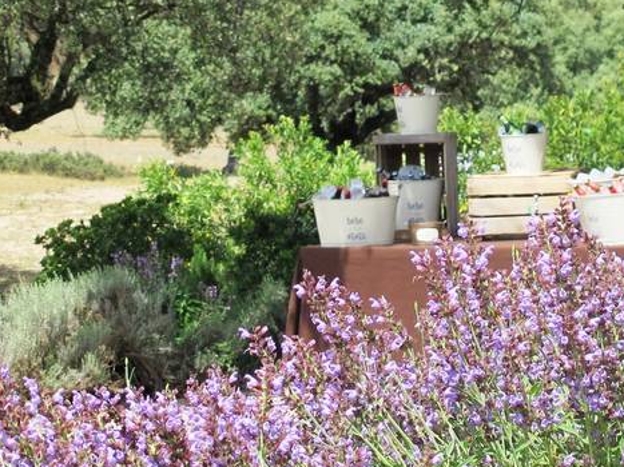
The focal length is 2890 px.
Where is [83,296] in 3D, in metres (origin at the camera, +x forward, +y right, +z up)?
(16.53, -1.30, -0.36)

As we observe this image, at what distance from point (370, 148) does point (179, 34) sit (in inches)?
730

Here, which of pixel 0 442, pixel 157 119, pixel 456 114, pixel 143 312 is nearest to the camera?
pixel 0 442

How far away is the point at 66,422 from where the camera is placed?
5.68 metres

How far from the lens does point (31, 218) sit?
181 ft

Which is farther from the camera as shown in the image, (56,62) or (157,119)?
(157,119)

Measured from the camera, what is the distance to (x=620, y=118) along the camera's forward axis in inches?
1074

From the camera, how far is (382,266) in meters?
13.3

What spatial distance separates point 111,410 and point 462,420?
841 millimetres

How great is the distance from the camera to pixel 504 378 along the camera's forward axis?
641 cm

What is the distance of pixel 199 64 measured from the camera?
32.7m

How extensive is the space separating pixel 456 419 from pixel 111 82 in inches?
983

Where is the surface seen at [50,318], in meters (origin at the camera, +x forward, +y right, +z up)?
(16.00, -1.45, -0.47)

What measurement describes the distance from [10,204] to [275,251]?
37615 mm

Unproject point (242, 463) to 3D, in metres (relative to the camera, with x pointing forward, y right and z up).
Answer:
(5.78, -0.14, -0.46)

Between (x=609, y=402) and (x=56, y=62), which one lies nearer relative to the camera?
(x=609, y=402)

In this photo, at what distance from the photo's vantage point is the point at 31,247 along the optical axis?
4800 cm

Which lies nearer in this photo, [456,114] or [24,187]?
[456,114]

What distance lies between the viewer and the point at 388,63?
55.7 m

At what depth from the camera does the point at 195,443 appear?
5.50 metres

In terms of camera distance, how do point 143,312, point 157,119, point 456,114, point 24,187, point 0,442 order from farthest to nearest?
point 24,187 > point 157,119 > point 456,114 > point 143,312 > point 0,442

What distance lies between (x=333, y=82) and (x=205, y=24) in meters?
24.5

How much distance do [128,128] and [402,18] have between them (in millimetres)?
8222
